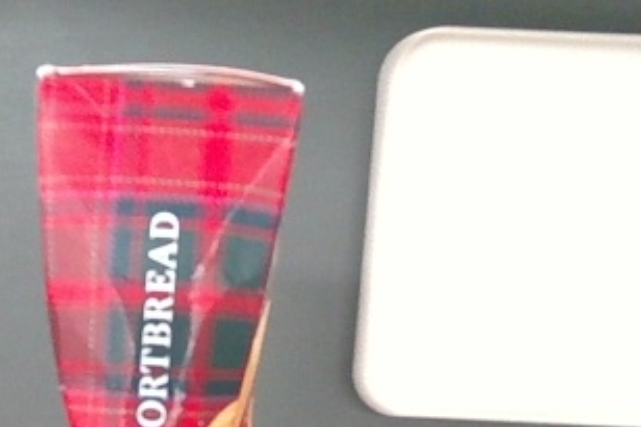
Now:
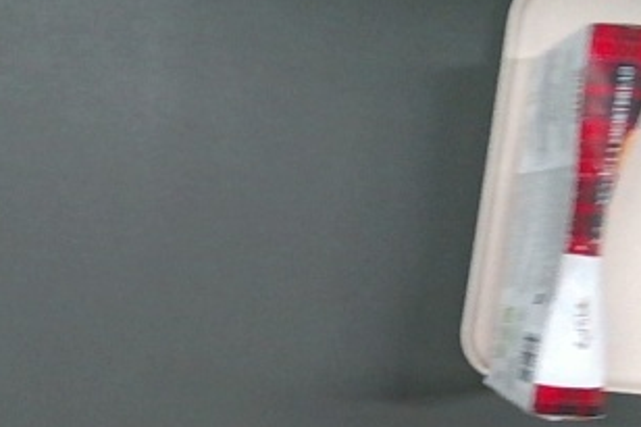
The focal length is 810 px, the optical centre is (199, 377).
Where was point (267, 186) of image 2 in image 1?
hidden
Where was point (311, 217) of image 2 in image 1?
hidden
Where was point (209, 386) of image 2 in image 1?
out of view
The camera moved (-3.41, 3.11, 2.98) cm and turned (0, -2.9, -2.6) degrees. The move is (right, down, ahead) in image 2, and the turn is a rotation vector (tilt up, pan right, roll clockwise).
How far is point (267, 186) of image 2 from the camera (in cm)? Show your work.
Match in image 1: hidden, so can't triangulate
Depth ≈ 54.1 cm
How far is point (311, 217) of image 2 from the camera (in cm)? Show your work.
Match in image 1: hidden, so can't triangulate
Depth ≈ 54.3 cm
